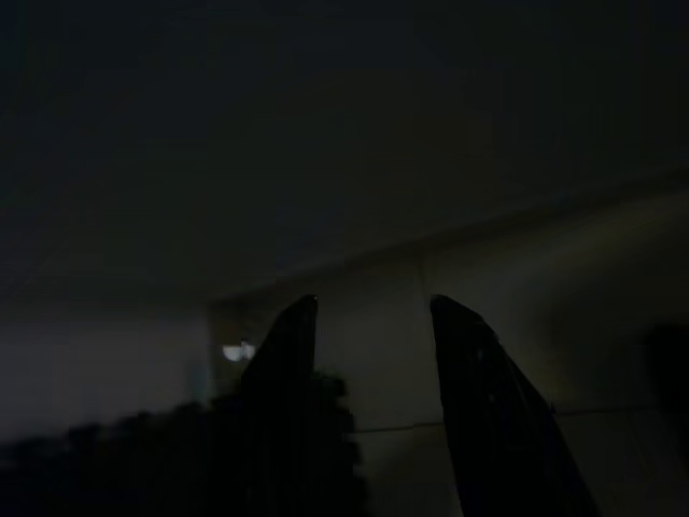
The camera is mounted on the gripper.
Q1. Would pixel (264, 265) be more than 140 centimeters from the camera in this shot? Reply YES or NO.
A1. NO

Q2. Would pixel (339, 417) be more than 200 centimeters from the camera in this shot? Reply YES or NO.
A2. NO

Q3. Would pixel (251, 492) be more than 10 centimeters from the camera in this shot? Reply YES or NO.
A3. NO

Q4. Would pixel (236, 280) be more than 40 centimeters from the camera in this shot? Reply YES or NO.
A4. YES

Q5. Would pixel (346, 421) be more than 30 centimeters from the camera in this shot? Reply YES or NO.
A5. YES

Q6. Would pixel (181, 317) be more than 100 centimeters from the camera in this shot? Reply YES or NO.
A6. NO

